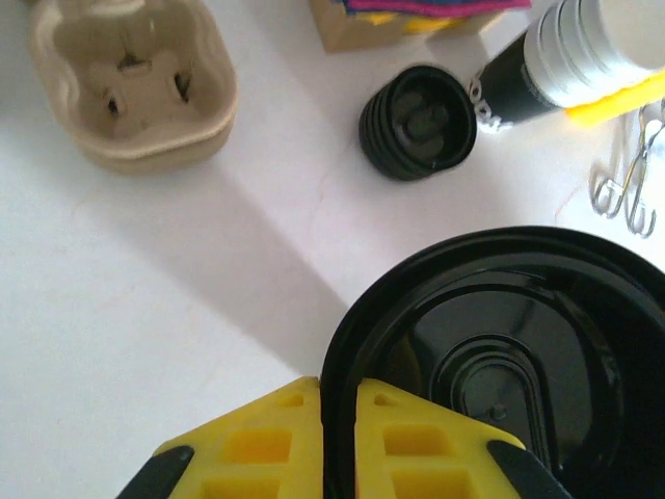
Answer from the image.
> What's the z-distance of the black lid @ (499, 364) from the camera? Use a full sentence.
From where the picture was taken, the black lid @ (499, 364) is about 10.9 cm away.
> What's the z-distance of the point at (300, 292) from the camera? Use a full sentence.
From where the picture was taken, the point at (300, 292) is about 34.7 cm away.
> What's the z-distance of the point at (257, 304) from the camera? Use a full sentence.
From where the picture was taken, the point at (257, 304) is about 33.3 cm away.
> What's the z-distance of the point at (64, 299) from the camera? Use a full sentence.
From where the picture was taken, the point at (64, 299) is about 28.3 cm away.
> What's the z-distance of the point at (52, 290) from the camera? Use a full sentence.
From where the picture was taken, the point at (52, 290) is about 28.1 cm away.
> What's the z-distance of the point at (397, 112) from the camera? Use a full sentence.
From where the picture was taken, the point at (397, 112) is about 33.2 cm away.
